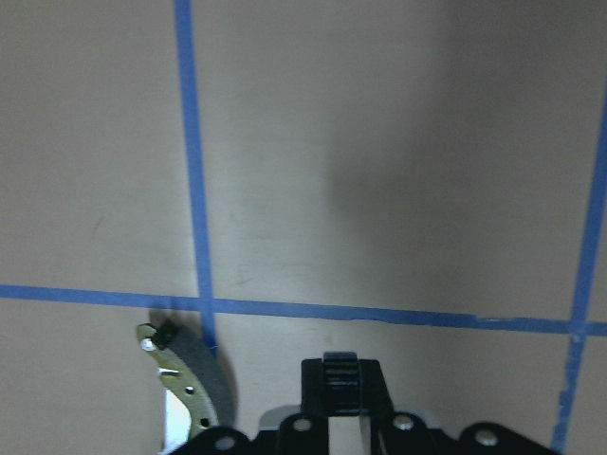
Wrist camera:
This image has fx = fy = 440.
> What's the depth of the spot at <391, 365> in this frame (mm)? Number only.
311
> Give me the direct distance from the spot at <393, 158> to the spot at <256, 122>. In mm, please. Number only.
85
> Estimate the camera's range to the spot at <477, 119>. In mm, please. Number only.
256
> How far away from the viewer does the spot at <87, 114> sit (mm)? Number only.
272
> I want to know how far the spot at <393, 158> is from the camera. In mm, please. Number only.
267
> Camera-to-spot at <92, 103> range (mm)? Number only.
270
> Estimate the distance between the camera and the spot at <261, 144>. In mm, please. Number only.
270
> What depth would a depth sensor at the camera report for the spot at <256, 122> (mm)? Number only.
266
